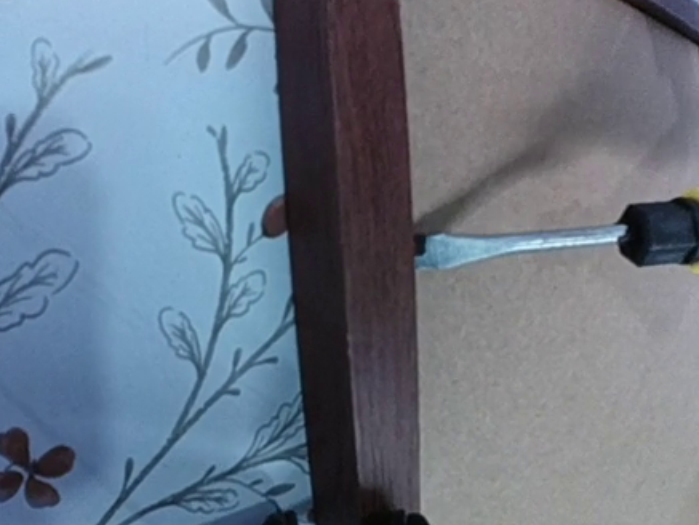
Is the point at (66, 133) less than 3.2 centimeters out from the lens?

no

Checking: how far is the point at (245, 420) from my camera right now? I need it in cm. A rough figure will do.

approximately 9 centimeters

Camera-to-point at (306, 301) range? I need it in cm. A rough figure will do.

approximately 9 centimeters

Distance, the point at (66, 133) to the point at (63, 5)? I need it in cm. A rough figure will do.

approximately 2 centimeters

